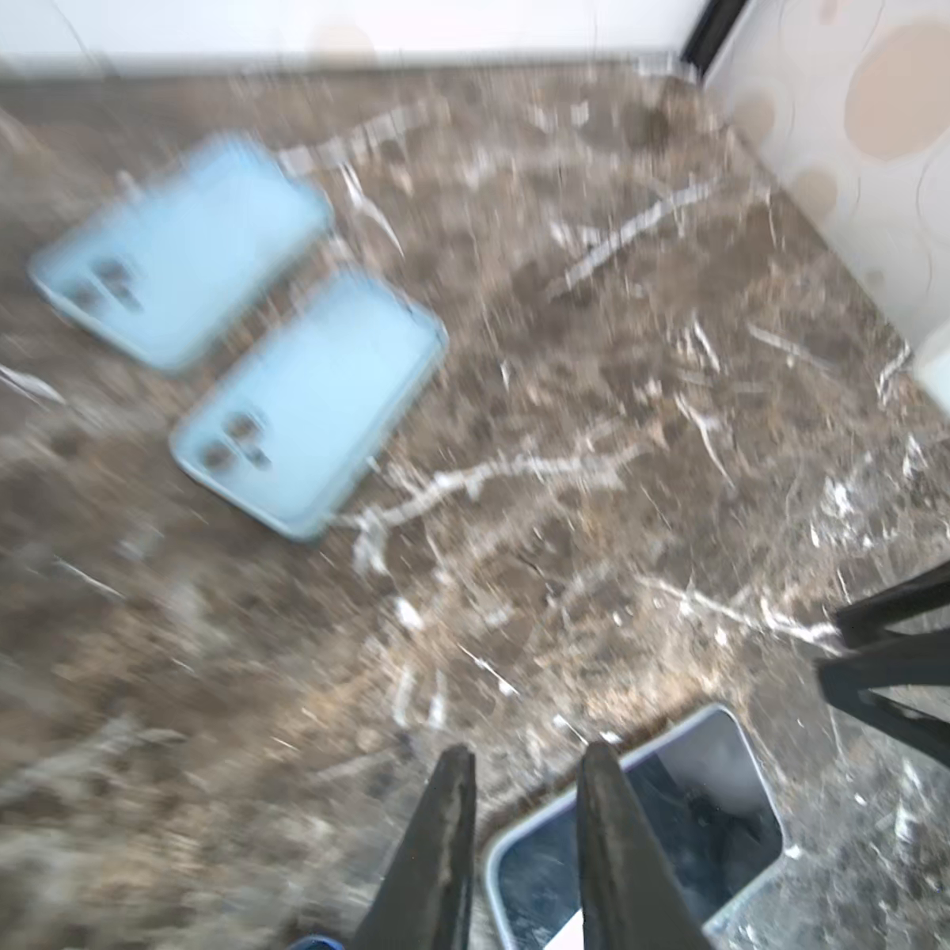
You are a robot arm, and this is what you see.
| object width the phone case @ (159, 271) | 3.4 in |
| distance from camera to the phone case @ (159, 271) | 11.2 in |
